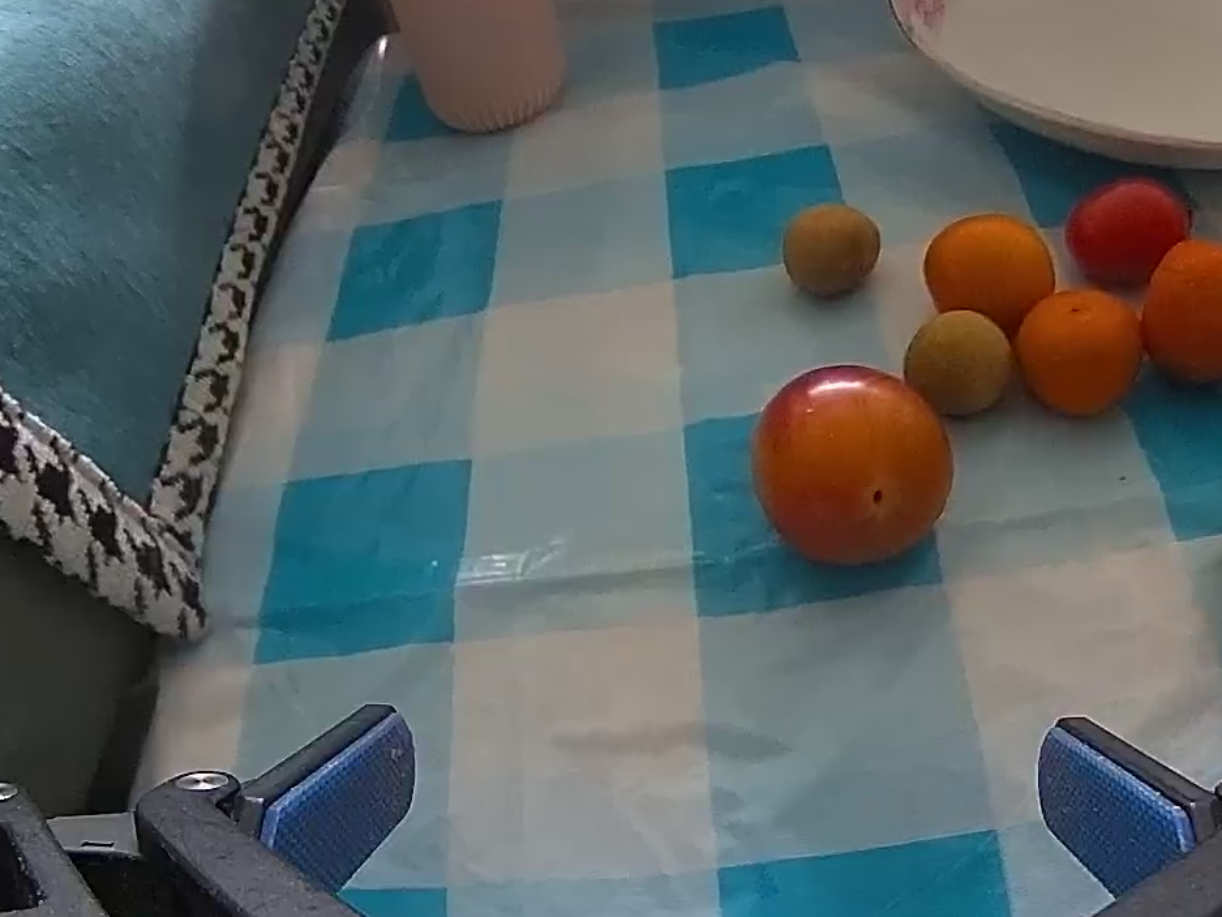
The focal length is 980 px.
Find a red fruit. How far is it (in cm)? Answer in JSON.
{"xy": [1123, 228], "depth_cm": 24.5}
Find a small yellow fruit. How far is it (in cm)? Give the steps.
Pixel: (956, 364)
Edges: (923, 326), (998, 398)
Span in pixels = √((998 − 923)² + (398 − 326)²) = 104 px
Actual span ≈ 2.6 cm
Depth = focal length × actual span ÷ span in pixels = 980 × 2.6 ÷ 104 = 24.5 cm
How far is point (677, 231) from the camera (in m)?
0.30
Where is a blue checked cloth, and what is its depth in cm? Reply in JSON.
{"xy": [703, 758], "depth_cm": 19.8}
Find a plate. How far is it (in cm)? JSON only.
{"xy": [1130, 34], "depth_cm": 32.2}
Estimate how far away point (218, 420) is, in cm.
25.6
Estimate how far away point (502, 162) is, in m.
0.34
